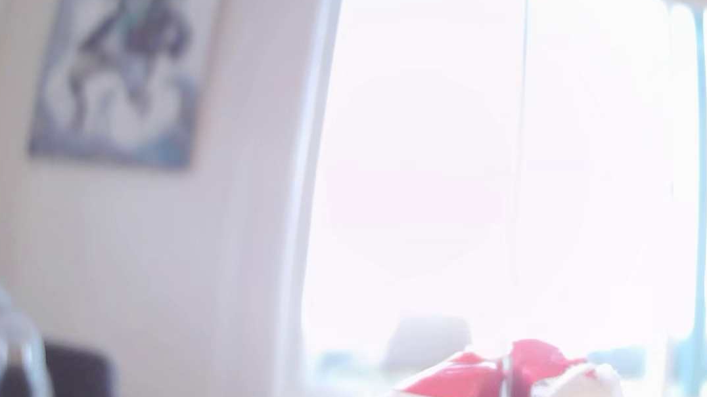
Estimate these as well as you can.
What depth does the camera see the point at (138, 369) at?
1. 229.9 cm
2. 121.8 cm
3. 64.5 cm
2.
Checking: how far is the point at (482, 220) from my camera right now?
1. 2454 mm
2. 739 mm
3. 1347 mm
3.
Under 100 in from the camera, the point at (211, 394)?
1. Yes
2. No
1.
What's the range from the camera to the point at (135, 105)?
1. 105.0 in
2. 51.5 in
2.
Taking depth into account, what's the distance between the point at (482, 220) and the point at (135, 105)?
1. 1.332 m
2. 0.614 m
2.
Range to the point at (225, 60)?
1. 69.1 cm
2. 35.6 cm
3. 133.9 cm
3.
